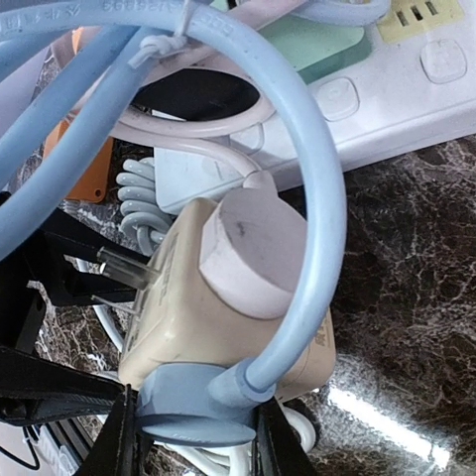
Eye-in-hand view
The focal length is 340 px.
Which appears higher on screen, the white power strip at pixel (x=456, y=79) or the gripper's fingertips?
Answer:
The white power strip at pixel (x=456, y=79) is higher in the photo.
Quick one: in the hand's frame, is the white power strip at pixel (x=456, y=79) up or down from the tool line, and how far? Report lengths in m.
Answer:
You'd move 0.099 meters up.
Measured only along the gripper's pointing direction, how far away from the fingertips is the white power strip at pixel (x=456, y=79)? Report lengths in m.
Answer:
Roughly 0.033 meters ahead of the tips.
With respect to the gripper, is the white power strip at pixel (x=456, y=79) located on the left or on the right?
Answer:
Right!
